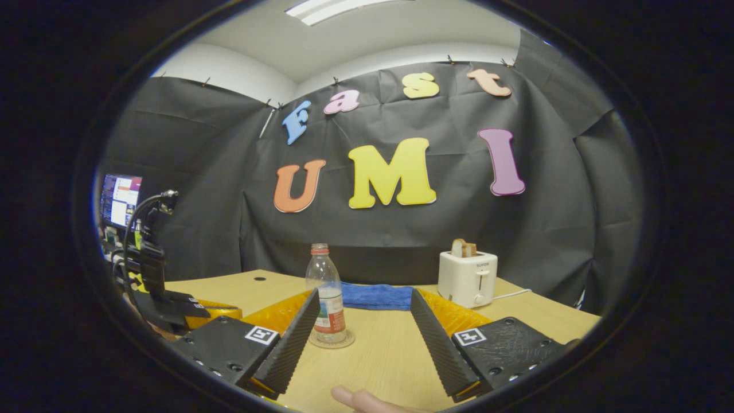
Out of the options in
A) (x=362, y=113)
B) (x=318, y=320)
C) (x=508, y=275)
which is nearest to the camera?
(x=318, y=320)

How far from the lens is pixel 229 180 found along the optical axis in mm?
1014

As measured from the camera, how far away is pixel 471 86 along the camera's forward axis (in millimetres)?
624

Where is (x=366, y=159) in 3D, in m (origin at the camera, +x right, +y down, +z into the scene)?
(-0.010, -0.256, 0.793)

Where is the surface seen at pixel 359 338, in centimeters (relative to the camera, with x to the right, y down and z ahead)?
(-1.7, 27.9, 27.6)

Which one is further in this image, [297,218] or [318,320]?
[297,218]

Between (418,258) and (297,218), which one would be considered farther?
(297,218)

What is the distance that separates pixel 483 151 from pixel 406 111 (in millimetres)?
439

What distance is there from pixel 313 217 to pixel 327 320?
0.65m

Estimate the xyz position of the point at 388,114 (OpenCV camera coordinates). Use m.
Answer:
(0.101, -0.549, 0.812)

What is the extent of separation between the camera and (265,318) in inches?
3.23

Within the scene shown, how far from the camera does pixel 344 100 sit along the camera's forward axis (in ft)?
3.19

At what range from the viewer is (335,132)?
93.3 cm

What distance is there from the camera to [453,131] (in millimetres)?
647

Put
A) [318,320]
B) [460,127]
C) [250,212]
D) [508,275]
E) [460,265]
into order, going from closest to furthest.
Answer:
[318,320] → [460,265] → [508,275] → [460,127] → [250,212]

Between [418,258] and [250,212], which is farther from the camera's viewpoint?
[250,212]

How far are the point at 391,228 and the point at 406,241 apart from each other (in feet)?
0.26

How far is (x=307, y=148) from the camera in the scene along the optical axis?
3.305ft

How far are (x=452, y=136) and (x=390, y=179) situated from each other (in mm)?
338

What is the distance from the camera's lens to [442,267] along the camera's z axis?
1.755 feet

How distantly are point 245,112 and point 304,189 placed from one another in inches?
45.40

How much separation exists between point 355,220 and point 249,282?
21.64 inches

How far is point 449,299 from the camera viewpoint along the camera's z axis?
0.42 m
